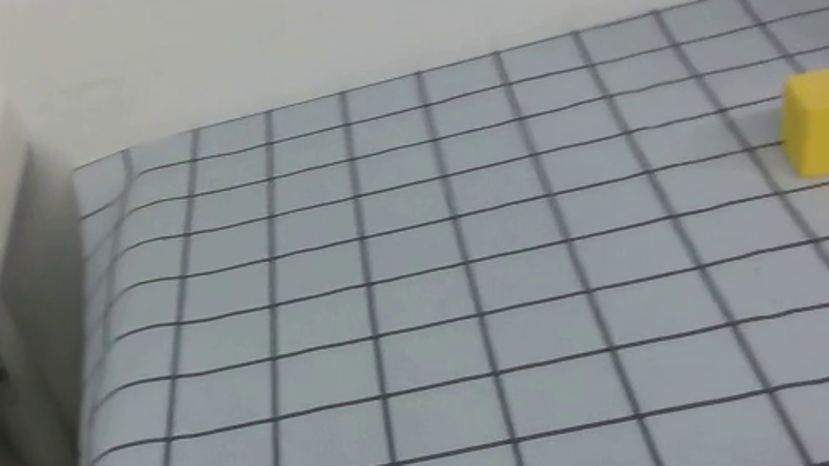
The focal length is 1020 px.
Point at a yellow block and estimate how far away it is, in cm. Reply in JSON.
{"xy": [819, 120], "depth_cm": 46.7}
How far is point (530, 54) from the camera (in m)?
0.628
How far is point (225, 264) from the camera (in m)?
0.532
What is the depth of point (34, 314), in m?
0.737
